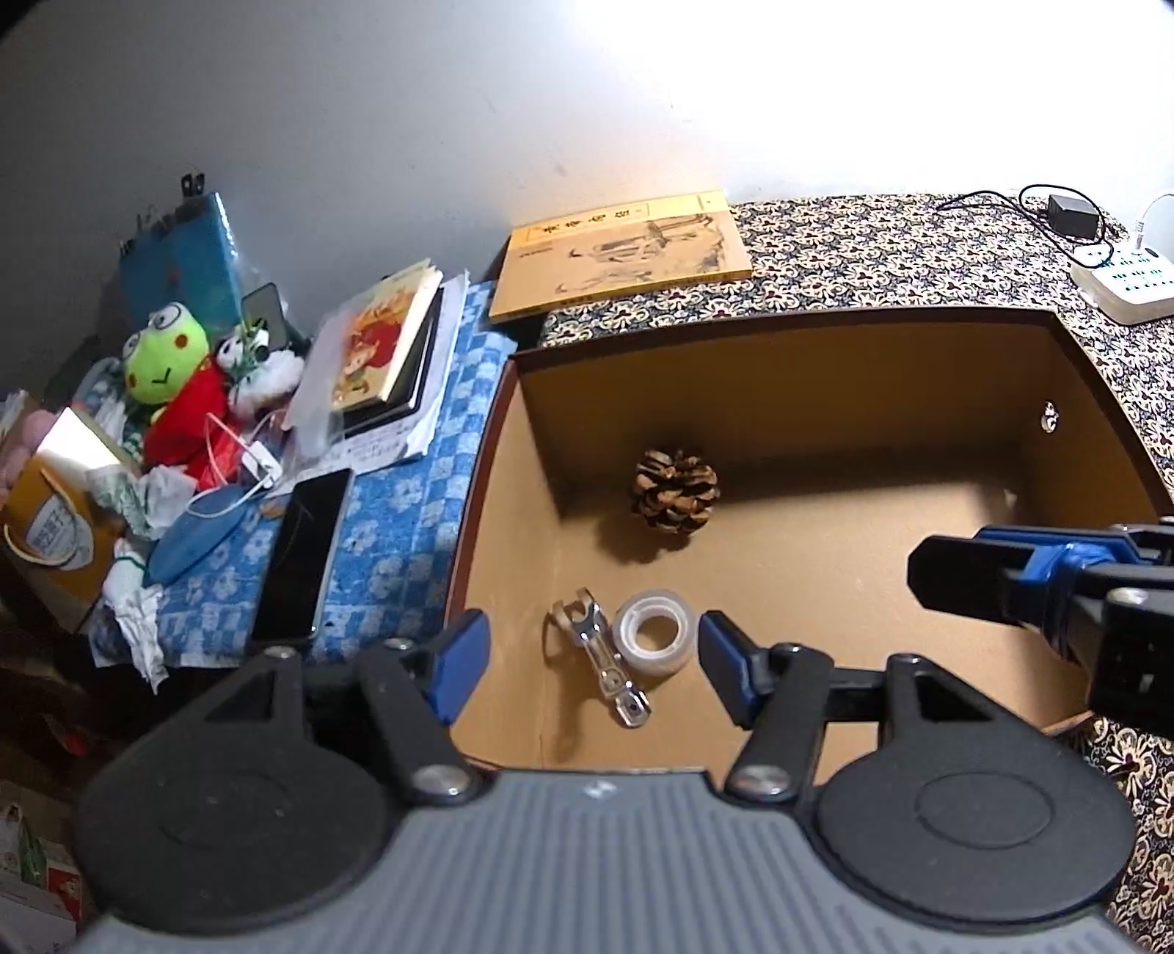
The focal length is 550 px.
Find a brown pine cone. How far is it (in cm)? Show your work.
Pixel: (674, 488)
Edge pixels: (634, 477), (712, 505)
Apparent size = sqrt((712 - 634)**2 + (505 - 477)**2) = 83 px
Actual size ~ 4.8 cm
Depth = focal length * actual size / apparent size = 550 * 4.8 / 83 = 31.8 cm
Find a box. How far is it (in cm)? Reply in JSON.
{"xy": [853, 435], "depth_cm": 31.7}
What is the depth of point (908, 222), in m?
0.483
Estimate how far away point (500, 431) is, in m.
0.266
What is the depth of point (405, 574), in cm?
37.3
